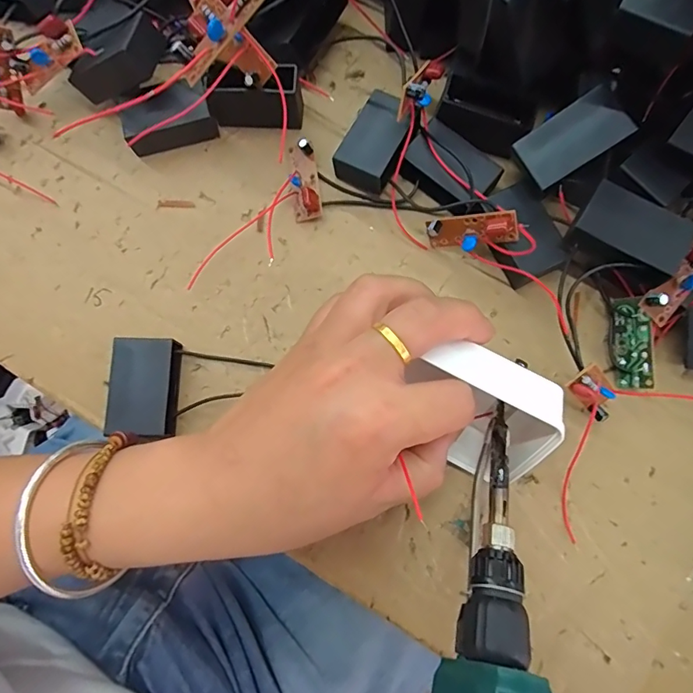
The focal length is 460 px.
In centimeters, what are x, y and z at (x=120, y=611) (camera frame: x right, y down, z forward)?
(-14.5, 17.0, 29.6)

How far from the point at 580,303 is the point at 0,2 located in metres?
0.367

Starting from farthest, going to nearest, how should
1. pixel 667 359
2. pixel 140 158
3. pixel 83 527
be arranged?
pixel 140 158
pixel 667 359
pixel 83 527

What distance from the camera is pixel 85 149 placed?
0.868 feet

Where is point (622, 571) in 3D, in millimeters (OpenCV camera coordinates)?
(129, 105, 215)

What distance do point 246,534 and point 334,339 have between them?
0.258 ft

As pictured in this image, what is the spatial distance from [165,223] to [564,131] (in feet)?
0.690

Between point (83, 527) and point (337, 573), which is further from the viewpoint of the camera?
point (337, 573)

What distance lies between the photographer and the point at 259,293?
9.65 inches

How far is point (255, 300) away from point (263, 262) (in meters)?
0.022

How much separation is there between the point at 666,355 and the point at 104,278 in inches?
11.71

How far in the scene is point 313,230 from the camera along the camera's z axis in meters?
0.251

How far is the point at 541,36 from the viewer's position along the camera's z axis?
220mm

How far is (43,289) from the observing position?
247mm

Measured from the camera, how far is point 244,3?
0.179 metres

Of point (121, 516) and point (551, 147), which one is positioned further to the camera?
point (551, 147)

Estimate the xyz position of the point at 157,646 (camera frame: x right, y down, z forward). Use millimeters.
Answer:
(-121, 192, 296)

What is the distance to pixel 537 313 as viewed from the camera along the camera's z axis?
242mm

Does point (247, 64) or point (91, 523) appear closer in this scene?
point (91, 523)

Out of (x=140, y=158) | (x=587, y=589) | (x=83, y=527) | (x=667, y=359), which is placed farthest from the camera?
(x=140, y=158)

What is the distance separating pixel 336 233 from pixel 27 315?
0.560 feet

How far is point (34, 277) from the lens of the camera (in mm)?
249

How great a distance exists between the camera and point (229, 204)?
25.5 centimetres
